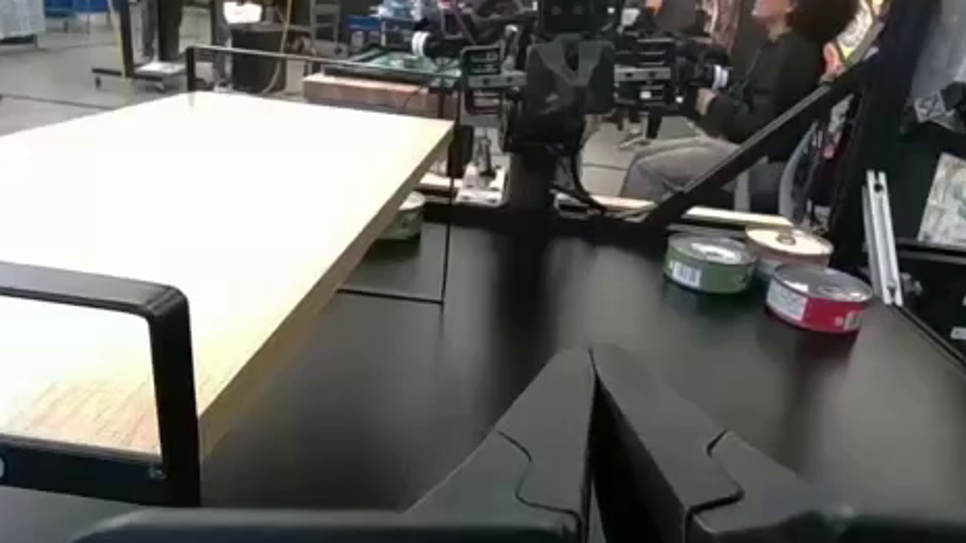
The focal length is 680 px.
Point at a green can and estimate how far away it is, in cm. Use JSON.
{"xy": [706, 265], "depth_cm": 64.0}
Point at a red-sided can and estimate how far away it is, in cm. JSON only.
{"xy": [817, 298], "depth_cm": 57.8}
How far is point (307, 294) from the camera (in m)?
0.207
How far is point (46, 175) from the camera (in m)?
0.280
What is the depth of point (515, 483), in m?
0.062
